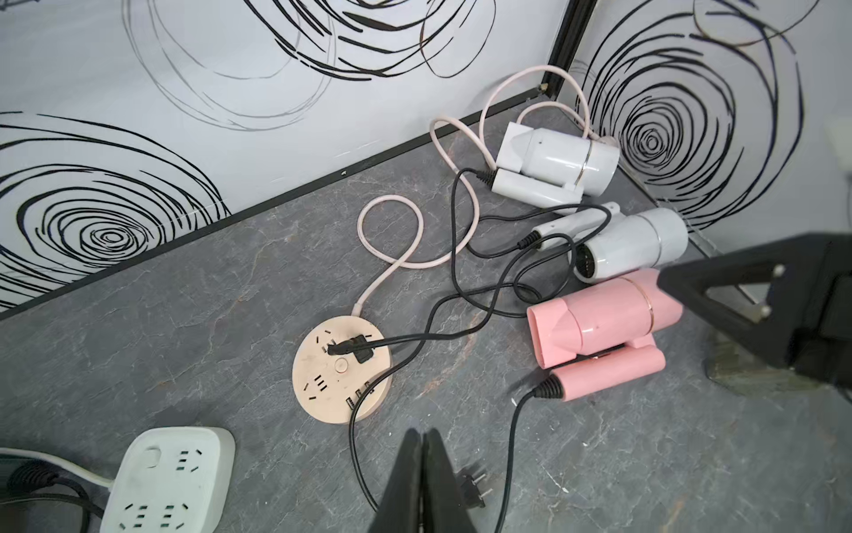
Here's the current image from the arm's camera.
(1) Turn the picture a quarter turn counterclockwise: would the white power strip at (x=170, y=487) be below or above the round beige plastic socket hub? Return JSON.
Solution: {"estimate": "below"}
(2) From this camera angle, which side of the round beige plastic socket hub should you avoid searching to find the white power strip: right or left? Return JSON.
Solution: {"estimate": "right"}
